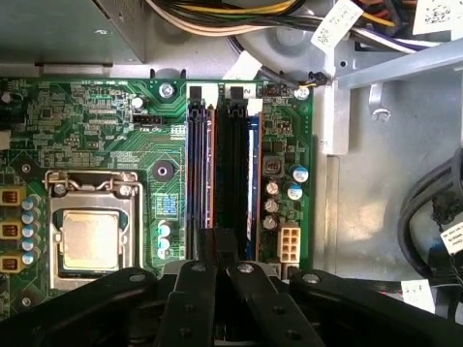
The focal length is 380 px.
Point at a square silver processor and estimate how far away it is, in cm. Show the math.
Location: (90, 232)
Opposite edges: (90, 210), (90, 269)
Size in pixels = 269 - 210 = 59 px
Real size ≈ 3.2 cm
Depth = focal length · real size / size in pixels = 380 · 3.2 / 59 = 20.6 cm
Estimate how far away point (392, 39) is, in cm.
18.6
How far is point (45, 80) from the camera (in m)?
0.207
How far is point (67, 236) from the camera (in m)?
0.206
